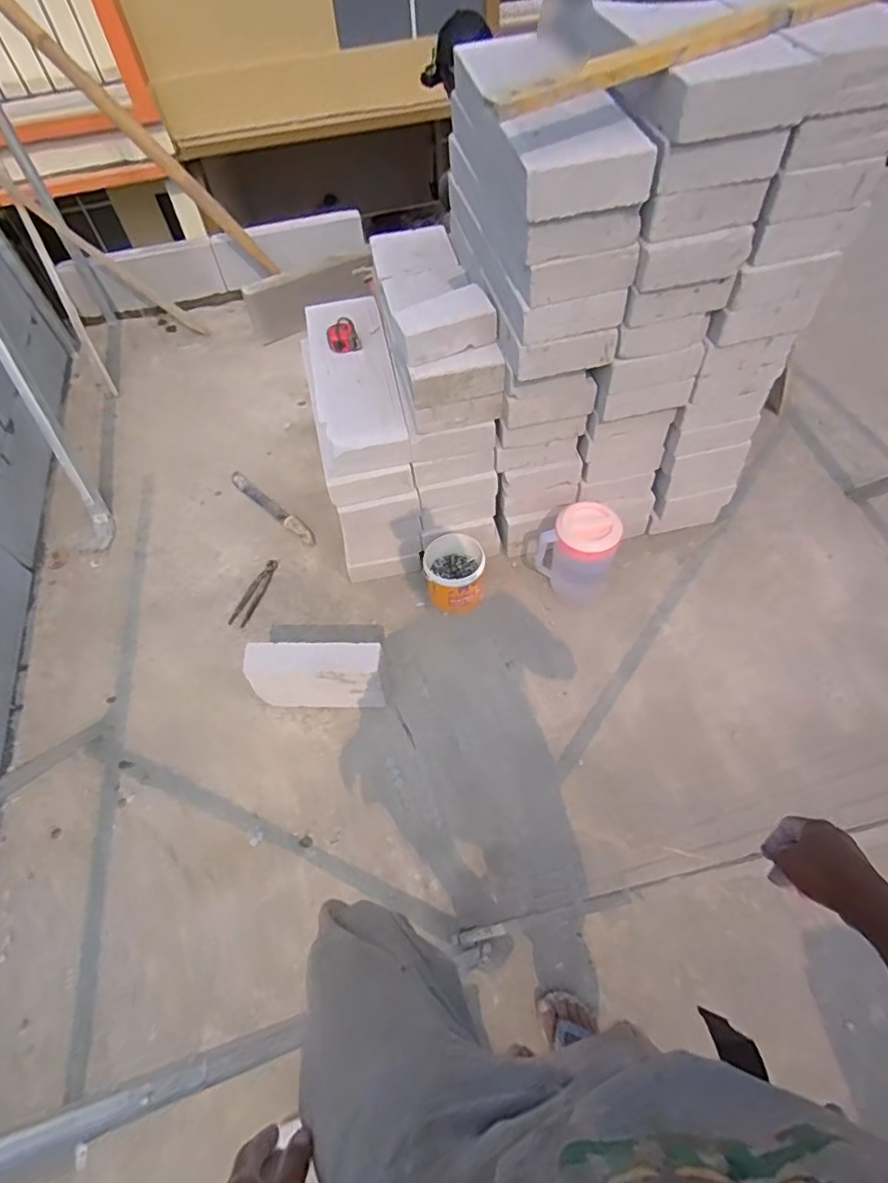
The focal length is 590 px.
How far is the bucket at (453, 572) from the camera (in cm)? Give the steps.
Edge pixels: (453, 533), (453, 613)
Actual size ~ 21.5 cm
Apparent size = 613 - 533 = 80 px
Depth = focal length * actual size / apparent size = 590 * 21.5 / 80 = 158.6 cm
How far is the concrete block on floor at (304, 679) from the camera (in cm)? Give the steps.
Edge pixels: (243, 674), (379, 674)
Actual size ~ 31.6 cm
Apparent size = 379 - 243 = 136 px
Depth = focal length * actual size / apparent size = 590 * 31.6 / 136 = 137.1 cm
